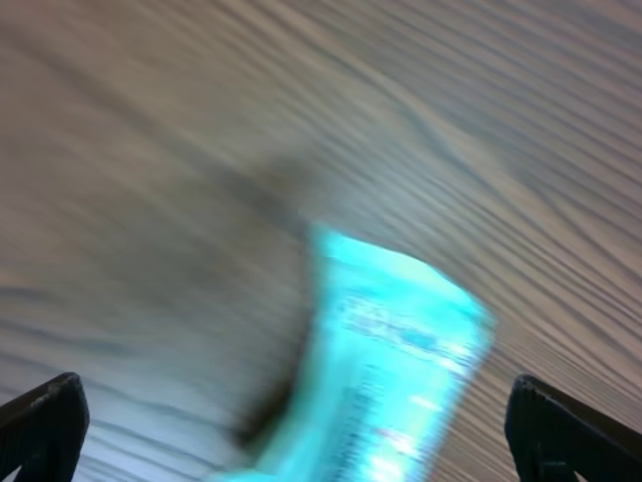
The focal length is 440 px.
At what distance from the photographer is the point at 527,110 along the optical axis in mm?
201

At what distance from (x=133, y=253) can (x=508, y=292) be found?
171 millimetres

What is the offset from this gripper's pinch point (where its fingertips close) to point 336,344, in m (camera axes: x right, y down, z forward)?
(0.013, 0.012, 0.103)

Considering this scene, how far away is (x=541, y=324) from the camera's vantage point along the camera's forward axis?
8.10 inches

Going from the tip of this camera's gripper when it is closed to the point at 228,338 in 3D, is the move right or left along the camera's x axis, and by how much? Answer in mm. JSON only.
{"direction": "left", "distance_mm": 36}

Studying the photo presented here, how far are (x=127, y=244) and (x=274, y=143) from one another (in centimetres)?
7.9

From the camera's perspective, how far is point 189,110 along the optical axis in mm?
188

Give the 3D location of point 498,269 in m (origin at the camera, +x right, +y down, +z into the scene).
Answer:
(0.081, 0.013, 0.203)

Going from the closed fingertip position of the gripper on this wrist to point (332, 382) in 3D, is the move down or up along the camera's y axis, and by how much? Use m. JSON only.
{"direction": "down", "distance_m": 0.030}

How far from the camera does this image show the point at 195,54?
18.7cm

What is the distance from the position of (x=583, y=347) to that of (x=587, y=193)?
0.234 feet

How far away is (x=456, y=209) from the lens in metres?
0.200

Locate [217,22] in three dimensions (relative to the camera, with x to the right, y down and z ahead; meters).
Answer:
(-0.046, -0.096, 0.187)

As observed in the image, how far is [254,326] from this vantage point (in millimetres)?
194

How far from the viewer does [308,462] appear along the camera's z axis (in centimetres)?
19.8

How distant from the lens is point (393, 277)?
7.81 inches

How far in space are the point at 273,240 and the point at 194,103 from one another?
0.070m

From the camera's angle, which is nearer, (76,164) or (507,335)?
(76,164)

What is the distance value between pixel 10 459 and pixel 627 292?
0.240 meters

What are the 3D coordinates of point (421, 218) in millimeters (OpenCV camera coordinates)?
(45, -10, 199)

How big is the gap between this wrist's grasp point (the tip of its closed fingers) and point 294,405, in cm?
11.0

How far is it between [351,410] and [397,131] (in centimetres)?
12.8

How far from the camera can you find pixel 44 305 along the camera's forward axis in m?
0.185
